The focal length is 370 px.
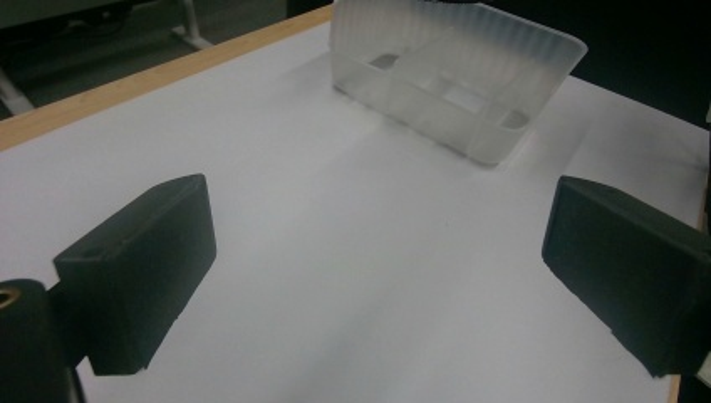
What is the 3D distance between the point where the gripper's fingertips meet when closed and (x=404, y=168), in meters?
0.246

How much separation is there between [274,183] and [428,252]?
0.474 feet

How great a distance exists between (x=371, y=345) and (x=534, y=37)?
35.1cm

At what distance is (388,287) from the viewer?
0.263 m

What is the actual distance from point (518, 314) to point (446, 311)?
0.173ft

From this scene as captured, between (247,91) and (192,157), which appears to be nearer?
(192,157)

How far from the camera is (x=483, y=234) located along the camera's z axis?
30.5 centimetres

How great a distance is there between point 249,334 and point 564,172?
333 millimetres

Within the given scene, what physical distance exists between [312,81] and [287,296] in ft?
0.918

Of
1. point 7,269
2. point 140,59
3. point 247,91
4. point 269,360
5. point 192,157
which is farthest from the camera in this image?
point 140,59

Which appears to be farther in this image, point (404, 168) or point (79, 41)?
point (79, 41)

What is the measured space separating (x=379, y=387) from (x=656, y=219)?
0.619ft

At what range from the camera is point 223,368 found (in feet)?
0.709

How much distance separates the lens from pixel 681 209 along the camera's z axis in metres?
0.349

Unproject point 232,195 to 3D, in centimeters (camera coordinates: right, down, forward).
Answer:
(-10.4, -0.5, 30.6)

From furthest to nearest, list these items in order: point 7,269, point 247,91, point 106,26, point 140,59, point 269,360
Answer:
point 106,26 > point 140,59 > point 247,91 > point 7,269 > point 269,360

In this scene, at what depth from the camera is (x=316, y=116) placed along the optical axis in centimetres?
39.0

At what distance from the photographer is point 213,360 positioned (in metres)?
0.219

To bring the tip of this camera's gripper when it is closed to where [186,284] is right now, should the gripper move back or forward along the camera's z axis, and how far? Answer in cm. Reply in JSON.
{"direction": "back", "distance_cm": 3.0}

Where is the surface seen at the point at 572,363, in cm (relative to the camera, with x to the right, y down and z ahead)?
(14.3, 10.7, 23.9)

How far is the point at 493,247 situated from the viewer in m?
0.297

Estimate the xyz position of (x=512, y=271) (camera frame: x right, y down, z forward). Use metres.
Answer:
(0.122, 0.054, 0.283)

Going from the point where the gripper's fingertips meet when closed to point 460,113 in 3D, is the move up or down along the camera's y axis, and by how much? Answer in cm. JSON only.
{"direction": "up", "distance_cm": 7.7}

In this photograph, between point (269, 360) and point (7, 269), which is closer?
point (269, 360)

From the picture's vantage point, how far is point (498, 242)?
30.0 centimetres

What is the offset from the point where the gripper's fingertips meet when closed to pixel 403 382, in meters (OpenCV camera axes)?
(0.024, 0.114, 0.114)

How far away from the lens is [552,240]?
0.293ft
